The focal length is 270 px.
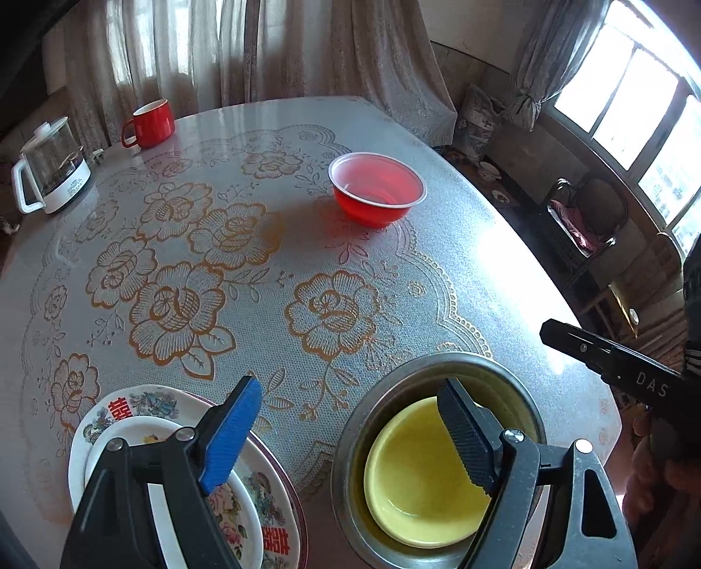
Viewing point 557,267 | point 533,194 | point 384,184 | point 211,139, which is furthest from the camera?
point 533,194

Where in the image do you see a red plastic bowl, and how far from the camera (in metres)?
(377, 193), 0.334 metres

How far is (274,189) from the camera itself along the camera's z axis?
32.4 centimetres

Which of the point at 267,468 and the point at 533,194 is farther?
the point at 533,194

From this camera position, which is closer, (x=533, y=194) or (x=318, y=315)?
(x=318, y=315)

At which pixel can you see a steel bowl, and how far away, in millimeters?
(394, 385), 168 millimeters

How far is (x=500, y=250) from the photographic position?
0.337m

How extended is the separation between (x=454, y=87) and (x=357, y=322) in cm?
255.2

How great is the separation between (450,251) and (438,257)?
0.078 feet

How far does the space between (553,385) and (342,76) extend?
1.690m

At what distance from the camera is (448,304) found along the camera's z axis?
0.273 meters

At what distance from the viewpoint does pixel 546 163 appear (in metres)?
1.512

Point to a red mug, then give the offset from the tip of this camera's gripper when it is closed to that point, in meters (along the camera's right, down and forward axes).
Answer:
[151,123], offset (-0.381, -0.390, 0.194)

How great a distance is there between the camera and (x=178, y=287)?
23.5 centimetres

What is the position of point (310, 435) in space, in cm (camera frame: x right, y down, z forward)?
(-2.9, 10.1, 19.2)

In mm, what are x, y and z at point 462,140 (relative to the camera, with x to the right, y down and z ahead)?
(1018, -1470, 1910)

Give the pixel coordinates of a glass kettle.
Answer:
(48,171)

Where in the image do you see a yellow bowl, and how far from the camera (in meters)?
(421, 482), 0.175 meters

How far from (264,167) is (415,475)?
42.0 centimetres

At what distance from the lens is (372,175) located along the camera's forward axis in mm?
319

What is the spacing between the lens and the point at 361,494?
14.1cm

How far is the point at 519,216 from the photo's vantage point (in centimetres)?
180.9
